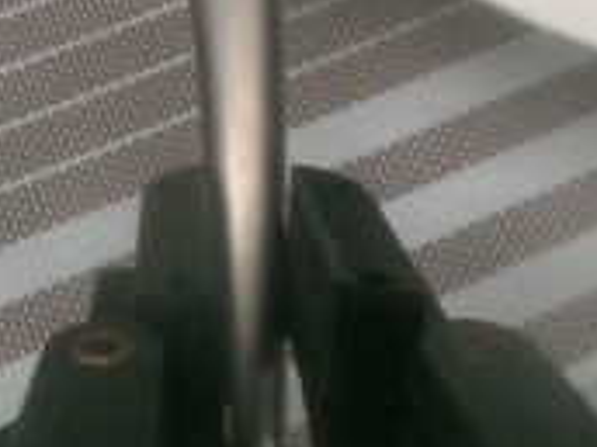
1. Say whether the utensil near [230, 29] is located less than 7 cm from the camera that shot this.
no
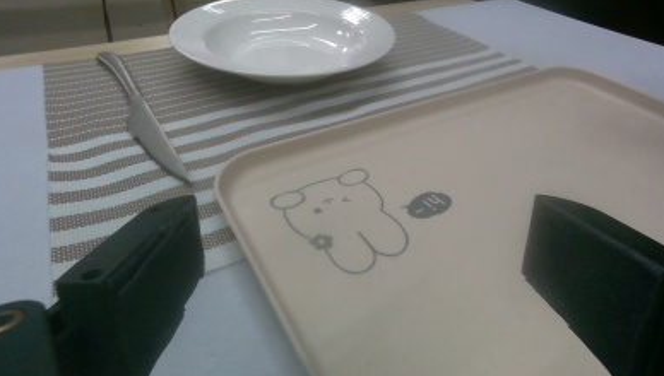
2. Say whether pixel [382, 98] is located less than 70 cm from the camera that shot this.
yes
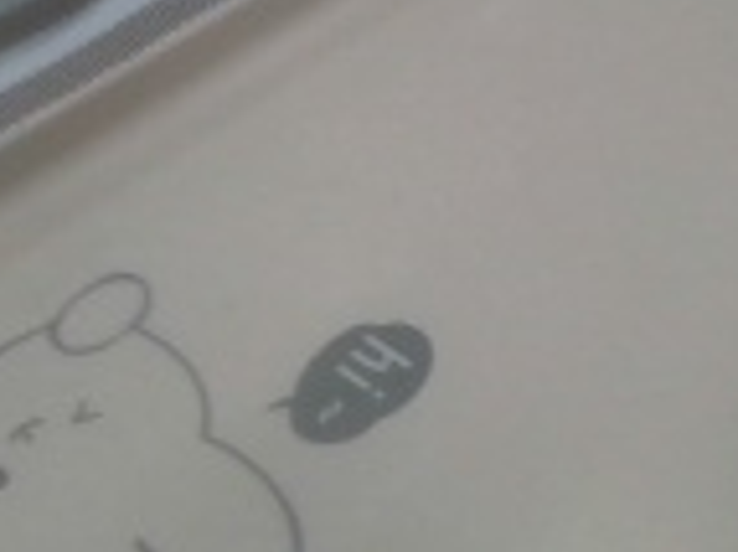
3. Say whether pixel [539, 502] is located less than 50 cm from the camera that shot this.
yes
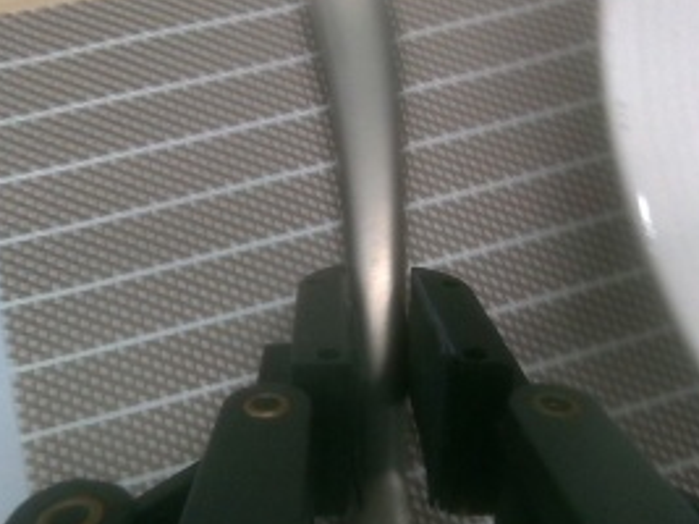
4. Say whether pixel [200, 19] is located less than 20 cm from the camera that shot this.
yes
